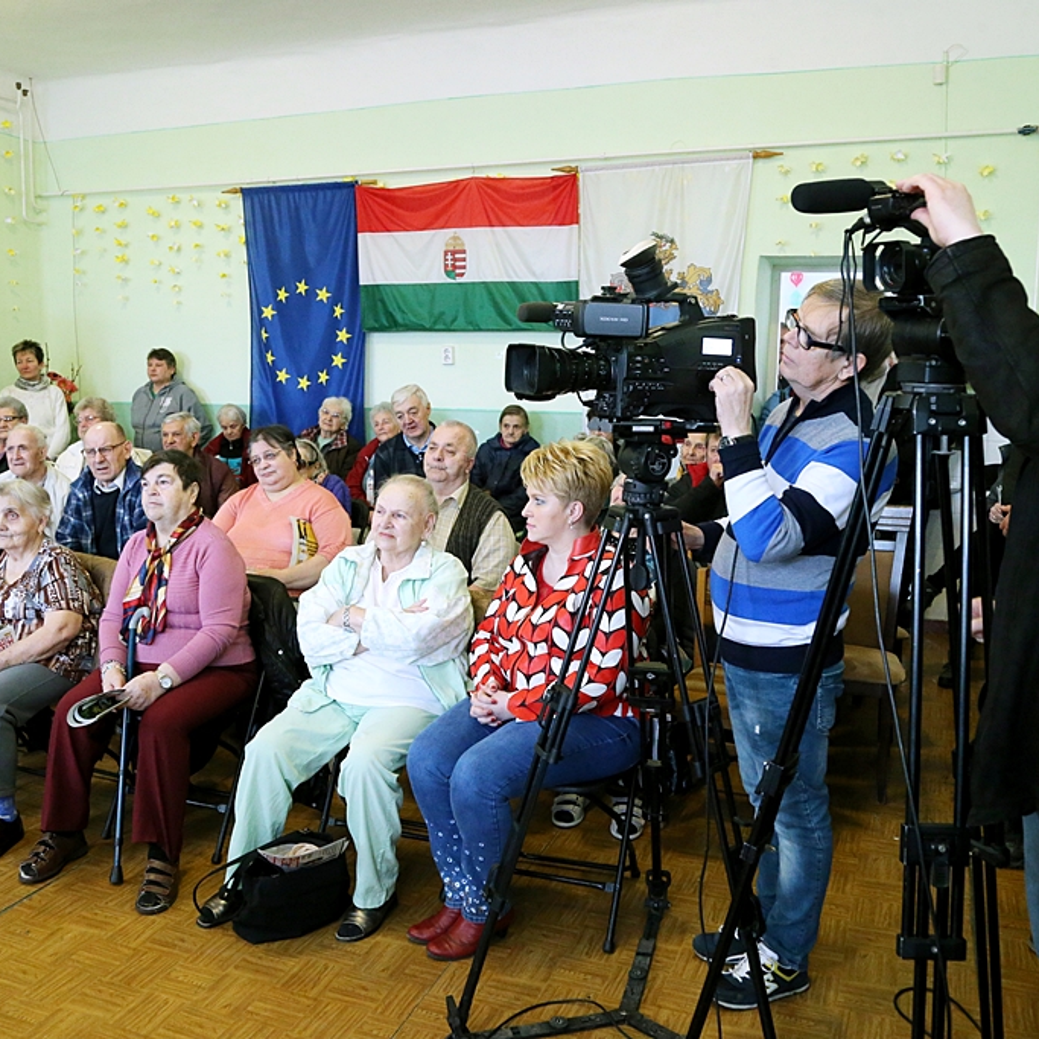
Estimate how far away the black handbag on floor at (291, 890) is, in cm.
261.1
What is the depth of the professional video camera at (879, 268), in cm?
137.6
